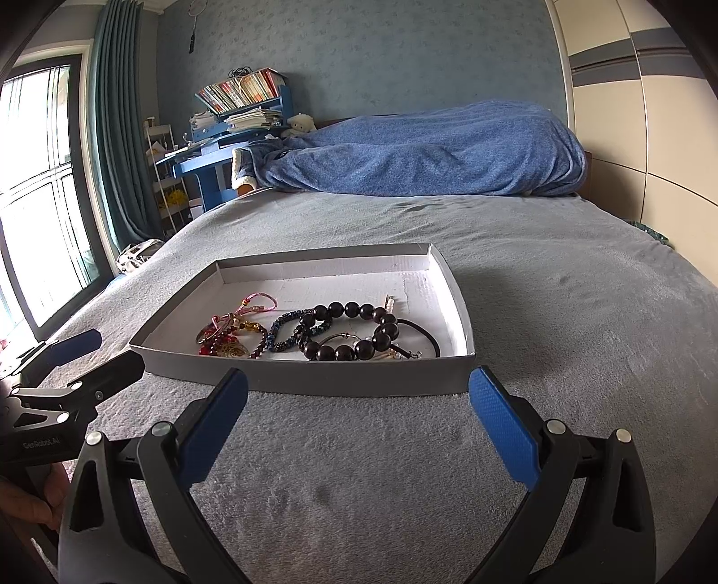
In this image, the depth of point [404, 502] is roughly 111 millimeters.
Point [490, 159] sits 772 millimeters from the camera.
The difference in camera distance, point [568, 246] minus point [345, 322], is 117 millimeters.
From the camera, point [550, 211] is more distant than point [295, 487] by 449 millimeters.
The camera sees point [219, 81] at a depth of 1323 millimeters.
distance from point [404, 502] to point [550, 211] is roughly 747 millimeters
